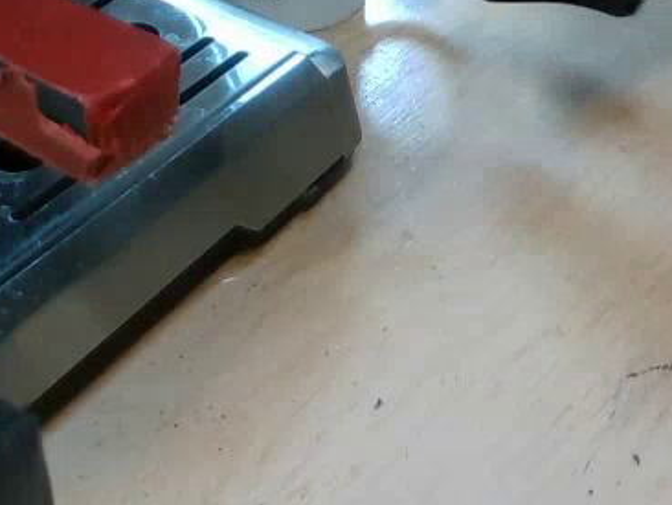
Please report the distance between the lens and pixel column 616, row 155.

47.6 cm.

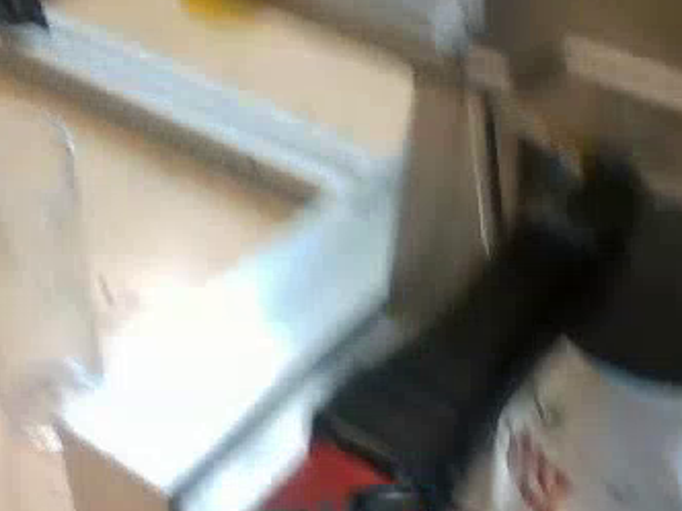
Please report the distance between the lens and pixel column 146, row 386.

43.4 cm.

